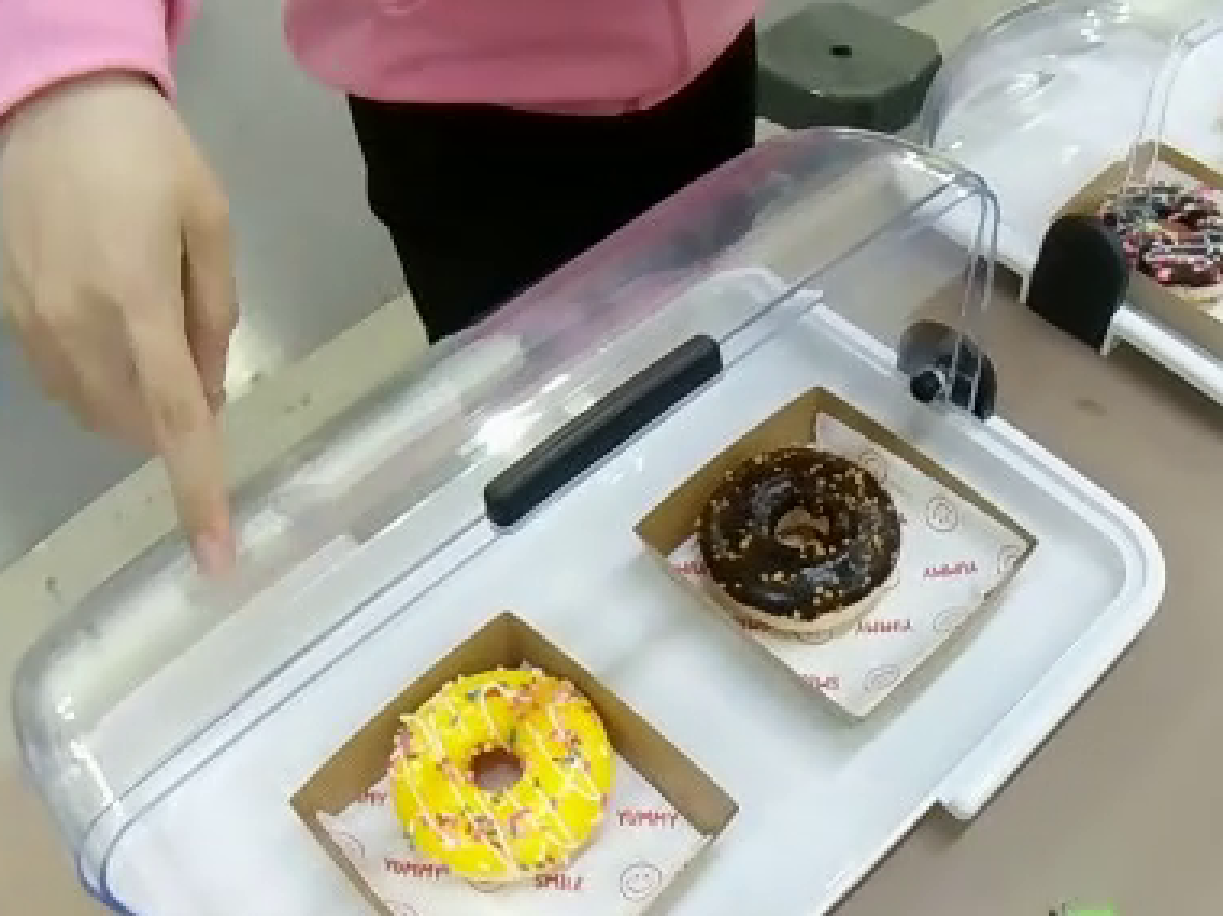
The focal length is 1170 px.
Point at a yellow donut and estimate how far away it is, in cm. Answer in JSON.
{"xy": [495, 836], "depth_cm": 45.9}
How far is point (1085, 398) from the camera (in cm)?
61.6
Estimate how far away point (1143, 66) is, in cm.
53.1
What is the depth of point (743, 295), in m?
0.403
